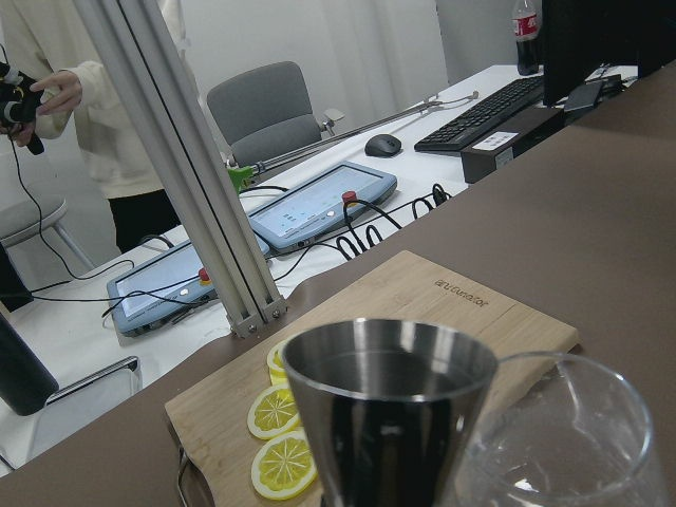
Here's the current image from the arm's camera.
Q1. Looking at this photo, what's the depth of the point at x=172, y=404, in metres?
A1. approximately 0.499 m

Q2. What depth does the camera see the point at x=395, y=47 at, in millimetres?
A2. approximately 2387 mm

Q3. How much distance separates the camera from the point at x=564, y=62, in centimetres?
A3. approximately 87.1 cm

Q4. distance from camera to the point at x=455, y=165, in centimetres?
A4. approximately 106.6 cm

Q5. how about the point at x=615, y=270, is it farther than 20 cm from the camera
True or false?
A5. true

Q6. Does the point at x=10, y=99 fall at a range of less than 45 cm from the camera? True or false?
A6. false

